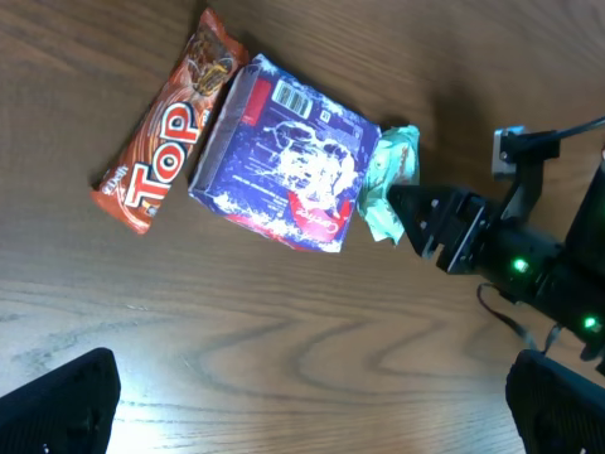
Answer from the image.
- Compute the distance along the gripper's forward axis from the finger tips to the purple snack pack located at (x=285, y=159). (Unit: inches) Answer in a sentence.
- Projected onto the approach axis, the distance from the fingertips to the purple snack pack located at (x=285, y=159) comes to 9.3in.
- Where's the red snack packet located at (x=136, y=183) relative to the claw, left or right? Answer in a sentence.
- To line up with the red snack packet located at (x=136, y=183), the gripper must shift left.
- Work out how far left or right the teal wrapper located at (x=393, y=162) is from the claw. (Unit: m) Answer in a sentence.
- The side offset from the fingertips to the teal wrapper located at (x=393, y=162) works out to 0.077m to the right.
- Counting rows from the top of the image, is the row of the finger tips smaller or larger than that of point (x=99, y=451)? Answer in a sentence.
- The row number is smaller for the finger tips.
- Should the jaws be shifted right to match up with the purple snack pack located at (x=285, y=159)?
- No.
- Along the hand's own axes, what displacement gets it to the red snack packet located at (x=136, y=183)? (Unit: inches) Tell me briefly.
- Move 5.1in to the left, 1.2in down and 8.4in forward.
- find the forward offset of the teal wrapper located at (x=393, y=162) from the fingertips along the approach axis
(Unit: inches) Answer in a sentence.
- The along-axis distance from the fingertips to the teal wrapper located at (x=393, y=162) works out to 12.0in.
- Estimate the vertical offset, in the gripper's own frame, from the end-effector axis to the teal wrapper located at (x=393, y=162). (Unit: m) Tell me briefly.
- It's 0.043m down in the gripper's frame.
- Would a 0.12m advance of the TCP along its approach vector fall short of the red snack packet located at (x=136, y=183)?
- Yes.
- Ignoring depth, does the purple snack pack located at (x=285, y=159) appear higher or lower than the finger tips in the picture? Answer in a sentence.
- The purple snack pack located at (x=285, y=159) is higher in the picture.
